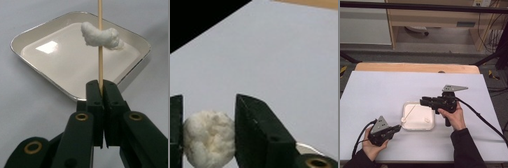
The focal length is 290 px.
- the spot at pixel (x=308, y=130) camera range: 30.2 cm
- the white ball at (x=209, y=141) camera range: 9.0 cm
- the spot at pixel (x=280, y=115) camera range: 32.8 cm
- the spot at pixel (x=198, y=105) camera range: 38.6 cm
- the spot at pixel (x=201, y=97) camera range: 39.8 cm
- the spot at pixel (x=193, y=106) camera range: 38.5 cm
